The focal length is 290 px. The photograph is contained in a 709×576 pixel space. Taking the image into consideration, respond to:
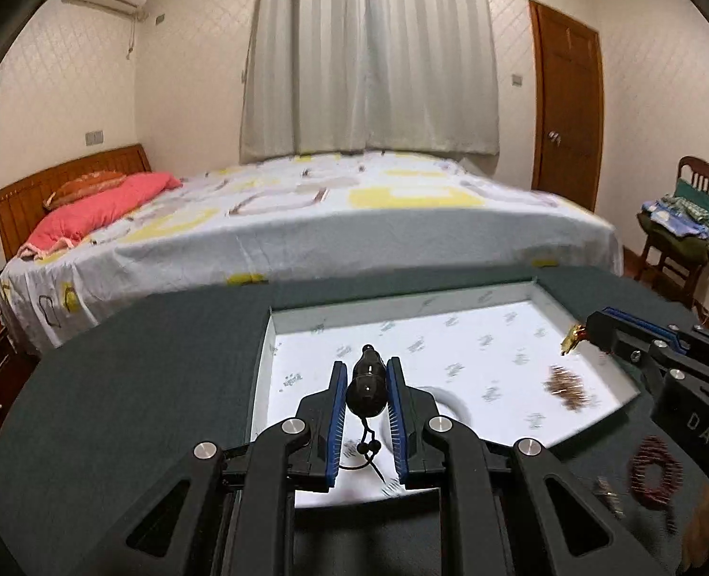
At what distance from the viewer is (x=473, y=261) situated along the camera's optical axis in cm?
48.7

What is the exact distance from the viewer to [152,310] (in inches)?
15.93

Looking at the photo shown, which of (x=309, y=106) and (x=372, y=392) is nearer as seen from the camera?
(x=372, y=392)

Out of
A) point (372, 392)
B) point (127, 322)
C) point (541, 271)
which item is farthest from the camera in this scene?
point (541, 271)

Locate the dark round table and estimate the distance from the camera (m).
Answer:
(126, 383), 0.251 m

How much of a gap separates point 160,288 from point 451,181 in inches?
29.75

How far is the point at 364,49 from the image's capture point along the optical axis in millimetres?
1327

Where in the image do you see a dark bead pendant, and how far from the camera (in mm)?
[367,388], 105 mm

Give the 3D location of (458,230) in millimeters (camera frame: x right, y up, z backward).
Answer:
(179, 100, -477)

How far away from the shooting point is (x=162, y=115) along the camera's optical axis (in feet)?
4.791

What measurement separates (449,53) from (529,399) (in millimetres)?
1985

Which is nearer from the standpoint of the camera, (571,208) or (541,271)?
(541,271)

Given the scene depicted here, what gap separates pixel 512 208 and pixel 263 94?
1.658 metres

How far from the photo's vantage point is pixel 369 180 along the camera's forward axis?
77.5 cm

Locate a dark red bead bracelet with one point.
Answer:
(656,476)

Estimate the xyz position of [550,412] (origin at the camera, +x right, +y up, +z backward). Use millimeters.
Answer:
(168, -106, -192)

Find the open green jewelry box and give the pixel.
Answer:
(264, 355)

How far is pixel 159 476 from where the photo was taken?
160 millimetres

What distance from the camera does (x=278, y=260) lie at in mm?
486

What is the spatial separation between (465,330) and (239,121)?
1.923 metres

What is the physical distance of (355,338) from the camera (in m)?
0.301
